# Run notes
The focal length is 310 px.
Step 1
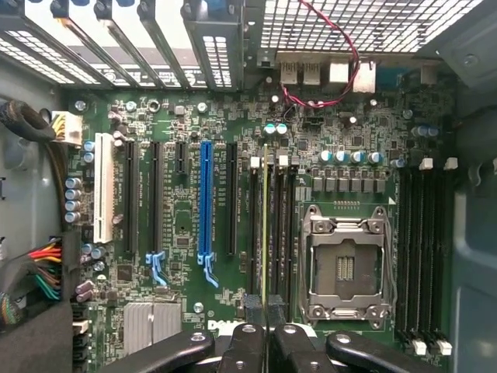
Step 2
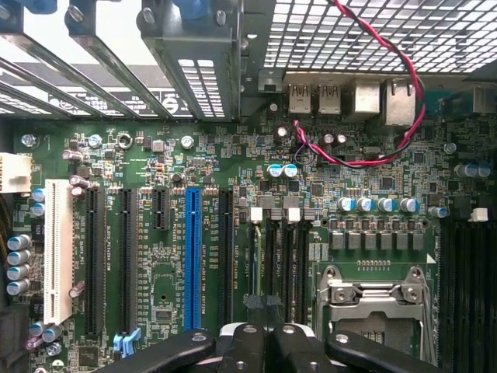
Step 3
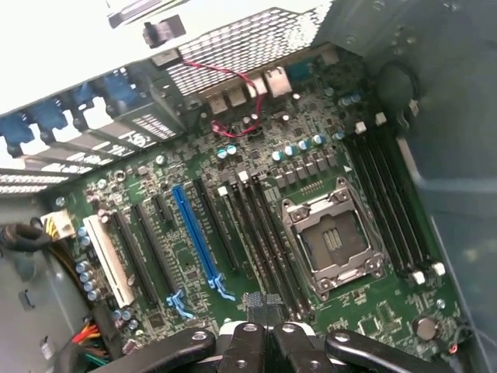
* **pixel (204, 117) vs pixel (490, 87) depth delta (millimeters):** 99
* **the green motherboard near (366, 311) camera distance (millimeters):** 291
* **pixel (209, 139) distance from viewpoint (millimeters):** 286
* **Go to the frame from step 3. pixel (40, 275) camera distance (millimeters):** 247
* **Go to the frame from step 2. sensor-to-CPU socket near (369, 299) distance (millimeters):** 191
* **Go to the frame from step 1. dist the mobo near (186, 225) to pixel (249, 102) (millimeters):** 115
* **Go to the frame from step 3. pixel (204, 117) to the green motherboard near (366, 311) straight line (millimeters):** 237
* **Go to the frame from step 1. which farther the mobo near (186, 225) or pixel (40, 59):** mobo near (186, 225)
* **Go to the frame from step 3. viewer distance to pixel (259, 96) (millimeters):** 266
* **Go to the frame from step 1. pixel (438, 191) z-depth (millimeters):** 252
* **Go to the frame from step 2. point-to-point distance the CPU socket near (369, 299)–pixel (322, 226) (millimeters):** 54
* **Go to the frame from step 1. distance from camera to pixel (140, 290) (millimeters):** 253
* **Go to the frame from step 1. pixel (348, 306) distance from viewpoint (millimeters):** 250
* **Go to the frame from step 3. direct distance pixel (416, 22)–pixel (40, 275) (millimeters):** 335
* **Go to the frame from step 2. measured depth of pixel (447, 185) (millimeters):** 200
